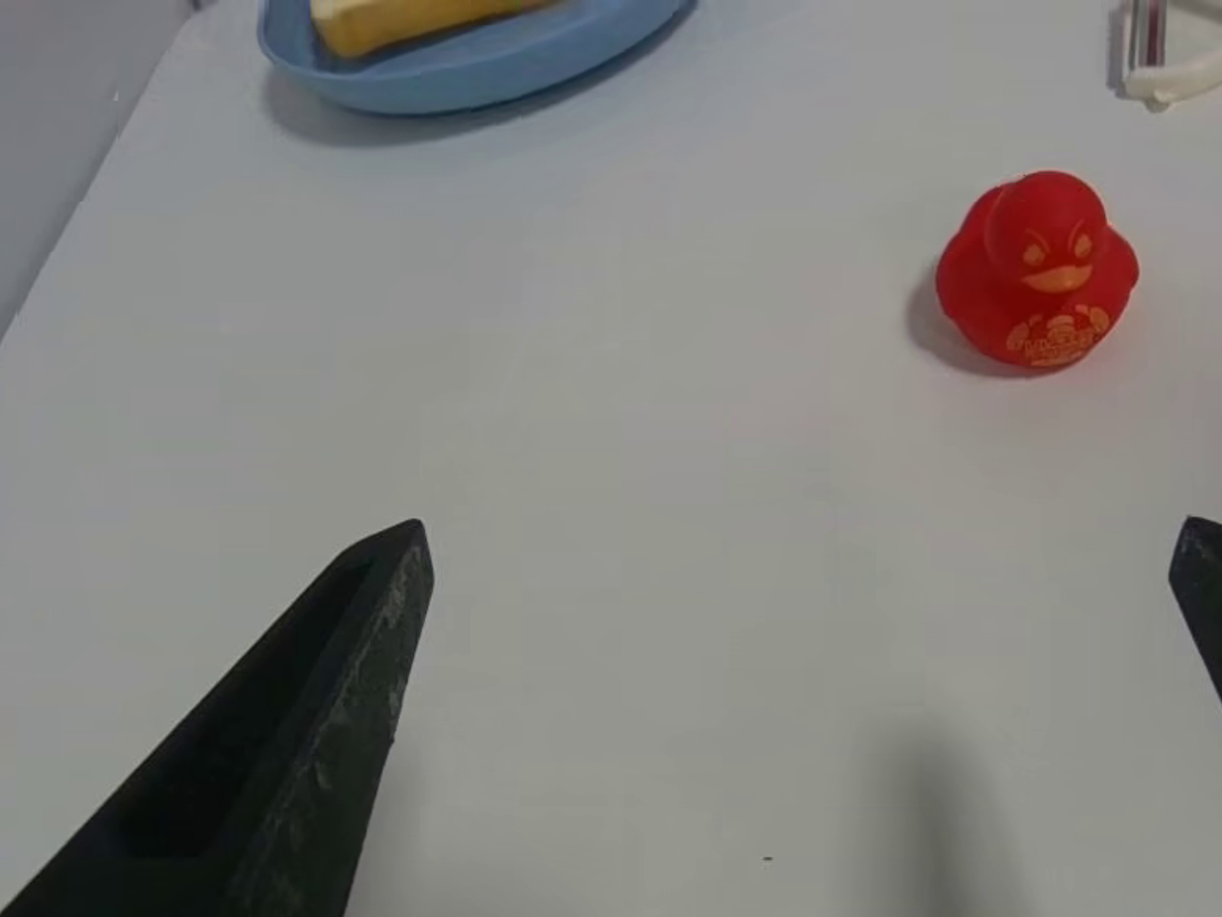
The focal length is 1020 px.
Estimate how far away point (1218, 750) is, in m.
0.18
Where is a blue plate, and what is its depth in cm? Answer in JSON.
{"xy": [509, 57], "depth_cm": 35.7}
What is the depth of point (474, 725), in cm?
21.1
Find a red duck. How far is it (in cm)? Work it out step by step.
Position in the image: (1033, 278)
Endpoints: (976, 203), (1098, 341)
Apparent span = √((1098 - 976)² + (341 - 203)²) = 184 px
Physical span ≈ 4.2 cm
Depth = focal length · physical span / apparent span = 1020 · 4.2 / 184 = 23.3 cm
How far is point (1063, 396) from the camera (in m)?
0.23
